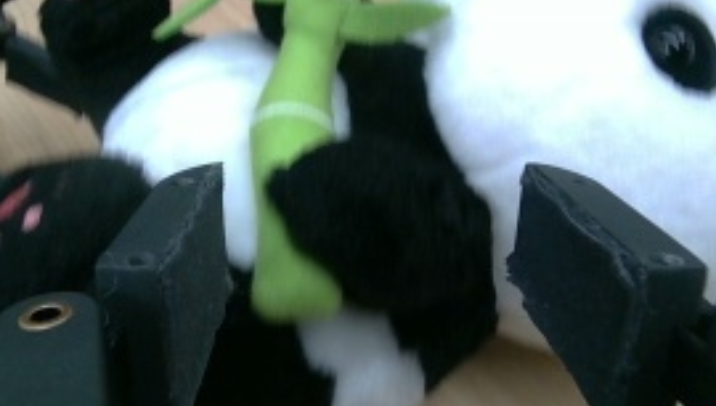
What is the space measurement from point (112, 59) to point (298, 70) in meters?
0.084

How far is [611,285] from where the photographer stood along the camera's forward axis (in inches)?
2.82

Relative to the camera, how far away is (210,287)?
86 mm

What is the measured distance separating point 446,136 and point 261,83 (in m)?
0.051

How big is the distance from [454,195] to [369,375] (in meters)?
0.045

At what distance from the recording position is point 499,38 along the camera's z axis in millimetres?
140

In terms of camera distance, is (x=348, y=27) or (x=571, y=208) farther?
(x=348, y=27)

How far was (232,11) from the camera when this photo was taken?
363mm

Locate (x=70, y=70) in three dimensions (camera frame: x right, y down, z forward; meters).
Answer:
(-0.096, -0.044, 0.184)

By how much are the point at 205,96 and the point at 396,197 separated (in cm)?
6.4

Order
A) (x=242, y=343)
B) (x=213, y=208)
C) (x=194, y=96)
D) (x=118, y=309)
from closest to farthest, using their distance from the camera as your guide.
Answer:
(x=118, y=309) < (x=213, y=208) < (x=242, y=343) < (x=194, y=96)

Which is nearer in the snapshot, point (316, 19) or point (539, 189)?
point (539, 189)

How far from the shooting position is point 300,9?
5.51 inches

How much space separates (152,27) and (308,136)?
0.304ft

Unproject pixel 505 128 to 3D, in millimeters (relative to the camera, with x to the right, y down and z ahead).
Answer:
(34, -17, 134)

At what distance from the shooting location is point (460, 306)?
0.139m

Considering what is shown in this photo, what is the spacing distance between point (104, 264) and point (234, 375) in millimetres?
65

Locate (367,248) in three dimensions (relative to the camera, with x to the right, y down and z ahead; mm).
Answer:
(2, 8, 111)

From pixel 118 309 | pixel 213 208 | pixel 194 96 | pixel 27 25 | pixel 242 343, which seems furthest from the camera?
pixel 27 25

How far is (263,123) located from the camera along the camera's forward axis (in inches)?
5.00

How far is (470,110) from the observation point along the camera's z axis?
0.137 m

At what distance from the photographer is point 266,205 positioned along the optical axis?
0.116m

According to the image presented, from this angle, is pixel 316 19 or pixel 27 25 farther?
pixel 27 25
